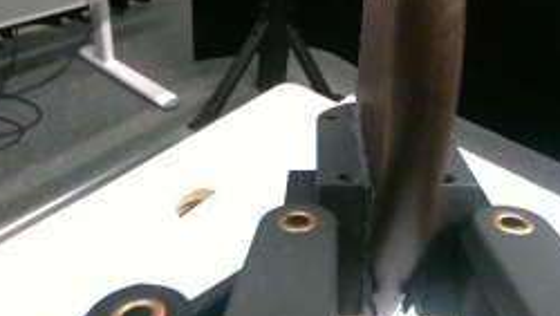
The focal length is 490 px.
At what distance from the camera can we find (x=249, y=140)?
56.5 cm

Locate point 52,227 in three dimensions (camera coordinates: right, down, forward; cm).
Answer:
(-19.8, 6.0, 45.6)

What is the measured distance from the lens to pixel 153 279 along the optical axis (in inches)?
15.76

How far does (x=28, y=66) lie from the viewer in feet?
5.910

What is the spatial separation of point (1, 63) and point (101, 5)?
1.435ft

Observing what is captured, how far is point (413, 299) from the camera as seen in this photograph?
0.084 m

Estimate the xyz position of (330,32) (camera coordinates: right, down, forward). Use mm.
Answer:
(172, -426, 1613)

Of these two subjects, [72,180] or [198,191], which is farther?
[72,180]

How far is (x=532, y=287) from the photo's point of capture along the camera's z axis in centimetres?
5.9

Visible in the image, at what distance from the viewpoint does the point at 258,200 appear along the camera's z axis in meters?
0.470

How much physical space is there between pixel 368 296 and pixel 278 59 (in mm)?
1618

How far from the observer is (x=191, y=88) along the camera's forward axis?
1790 mm

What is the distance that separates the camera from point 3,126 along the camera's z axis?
5.080ft

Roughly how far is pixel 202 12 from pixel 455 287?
164.2 cm

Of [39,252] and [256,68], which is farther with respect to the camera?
[256,68]

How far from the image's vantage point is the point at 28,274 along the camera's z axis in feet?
1.372

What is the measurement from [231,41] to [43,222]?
1.303m

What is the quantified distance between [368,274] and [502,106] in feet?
4.710

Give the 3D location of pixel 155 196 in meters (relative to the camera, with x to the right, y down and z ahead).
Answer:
(-0.119, 0.036, 0.491)

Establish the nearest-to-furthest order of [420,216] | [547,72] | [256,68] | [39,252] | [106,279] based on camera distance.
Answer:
1. [420,216]
2. [106,279]
3. [39,252]
4. [547,72]
5. [256,68]

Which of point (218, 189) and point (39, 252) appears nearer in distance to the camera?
point (39, 252)

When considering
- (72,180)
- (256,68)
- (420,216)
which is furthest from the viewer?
(256,68)

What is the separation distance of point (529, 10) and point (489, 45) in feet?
0.491
